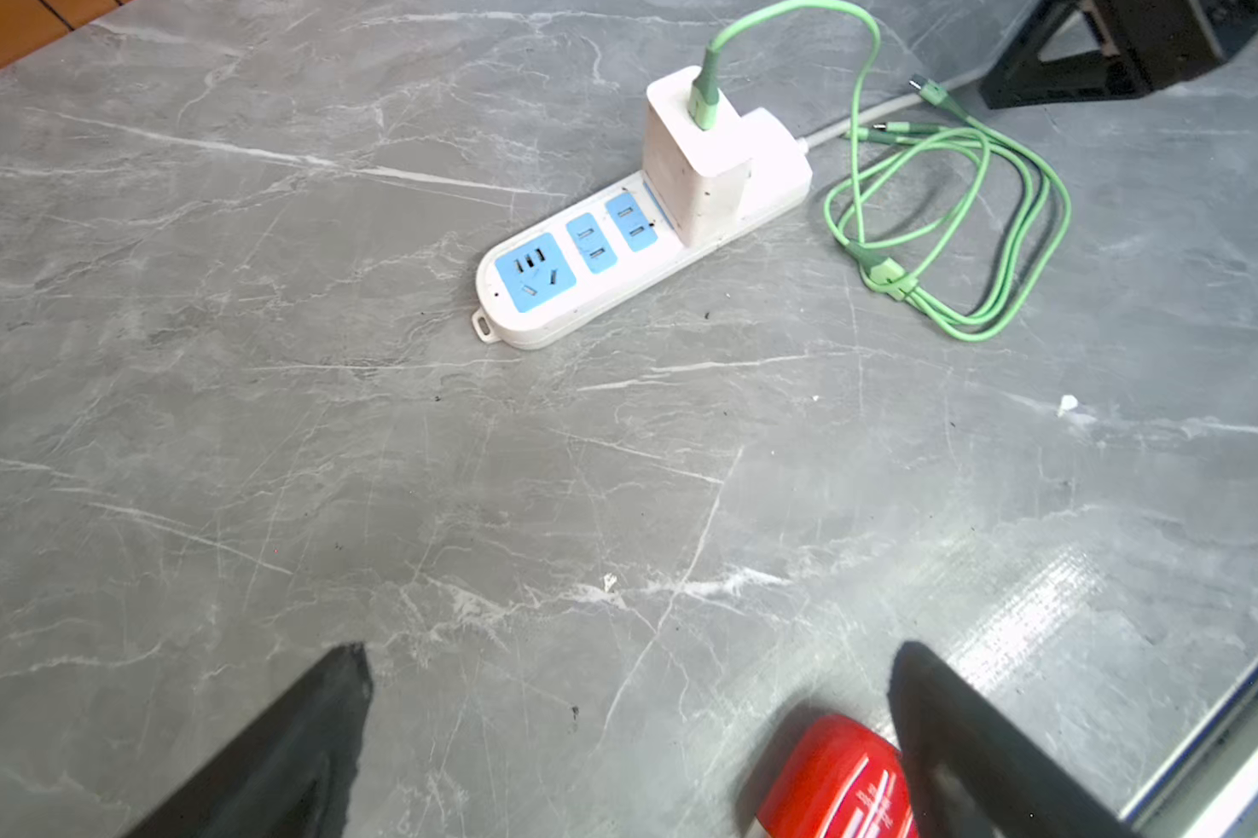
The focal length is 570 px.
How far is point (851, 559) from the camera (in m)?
0.274
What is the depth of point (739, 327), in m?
0.314
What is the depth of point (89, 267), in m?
0.340
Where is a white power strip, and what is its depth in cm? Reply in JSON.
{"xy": [605, 248], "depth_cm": 29.9}
